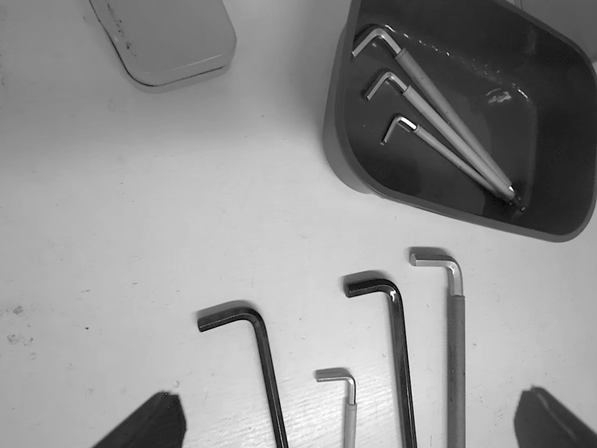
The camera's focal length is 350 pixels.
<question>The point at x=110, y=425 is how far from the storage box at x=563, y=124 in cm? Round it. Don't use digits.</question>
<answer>forty-two centimetres</answer>
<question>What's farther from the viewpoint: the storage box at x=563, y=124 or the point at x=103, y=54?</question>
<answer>the storage box at x=563, y=124</answer>
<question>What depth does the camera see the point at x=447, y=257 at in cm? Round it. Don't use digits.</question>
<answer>twenty-nine centimetres</answer>
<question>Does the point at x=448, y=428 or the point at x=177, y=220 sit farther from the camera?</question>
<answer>the point at x=448, y=428</answer>
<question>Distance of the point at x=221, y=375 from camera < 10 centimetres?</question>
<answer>no</answer>
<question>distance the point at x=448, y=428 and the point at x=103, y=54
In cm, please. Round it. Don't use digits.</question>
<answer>thirty-eight centimetres</answer>
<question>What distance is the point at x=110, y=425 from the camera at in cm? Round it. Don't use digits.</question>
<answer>twenty-four centimetres</answer>
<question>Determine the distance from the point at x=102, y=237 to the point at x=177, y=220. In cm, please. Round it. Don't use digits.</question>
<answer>four centimetres</answer>
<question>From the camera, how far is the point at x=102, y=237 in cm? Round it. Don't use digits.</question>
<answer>twenty-four centimetres</answer>
